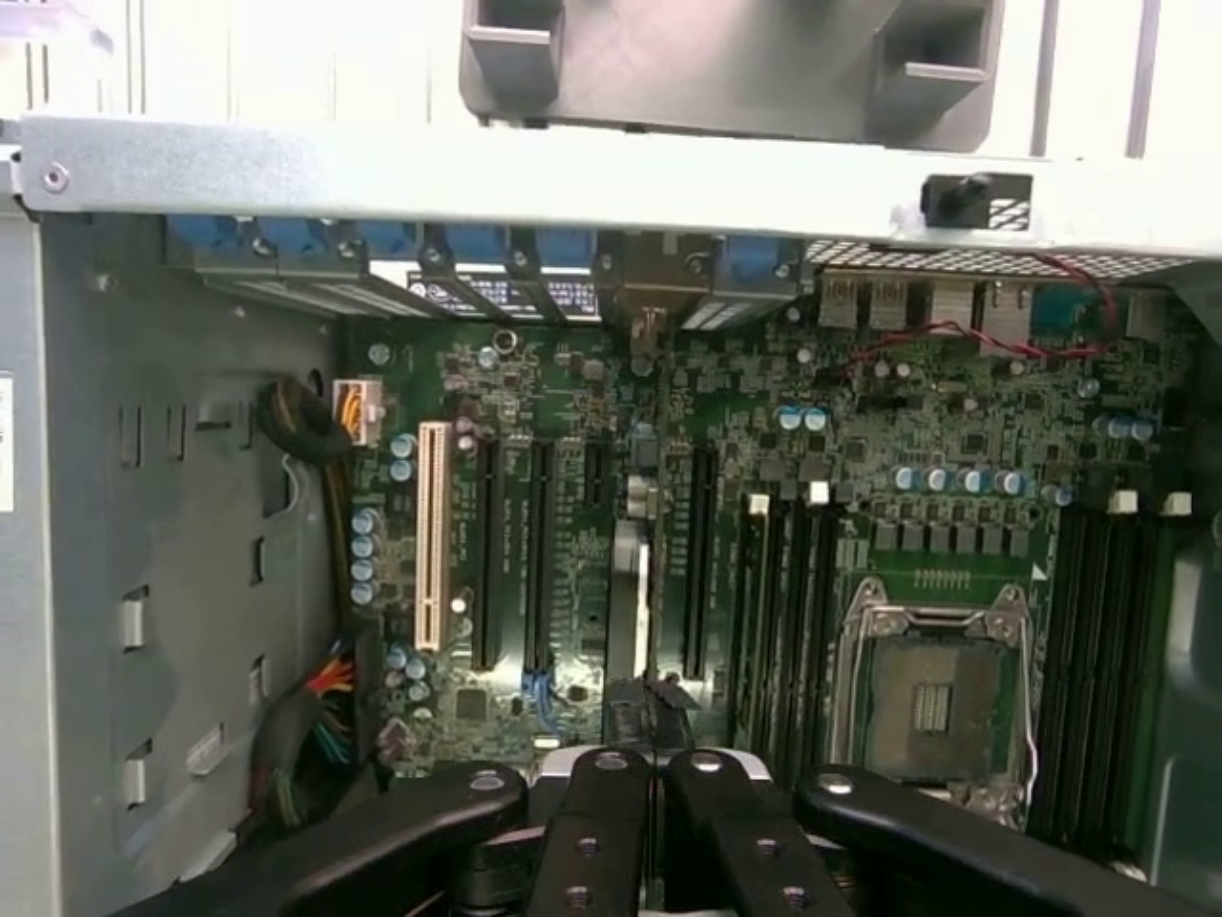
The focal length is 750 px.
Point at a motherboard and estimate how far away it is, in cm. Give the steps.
Pixel: (821, 520)
Edges: (351, 528), (1143, 562)
Size in pixels = √((1143 − 351)² + (562 − 528)²) = 793 px
Physical size ≈ 30.5 cm
Depth = focal length × physical size ÷ size in pixels = 750 × 30.5 ÷ 793 = 28.8 cm
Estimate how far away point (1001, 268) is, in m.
0.238
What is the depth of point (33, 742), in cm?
14.9
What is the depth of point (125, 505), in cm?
16.8
